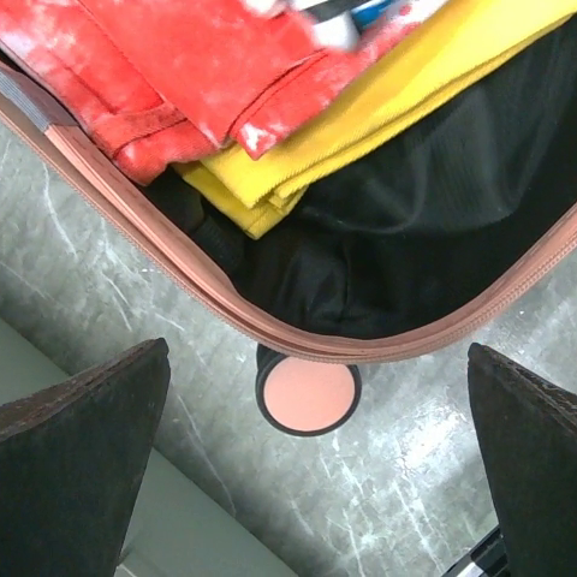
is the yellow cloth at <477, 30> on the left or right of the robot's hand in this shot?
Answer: right
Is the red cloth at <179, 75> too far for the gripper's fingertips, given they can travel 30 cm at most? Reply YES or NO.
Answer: NO
